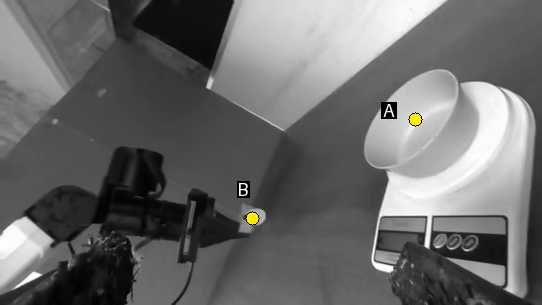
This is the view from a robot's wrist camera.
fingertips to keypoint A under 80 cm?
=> yep
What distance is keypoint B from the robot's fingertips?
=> 32.5 cm
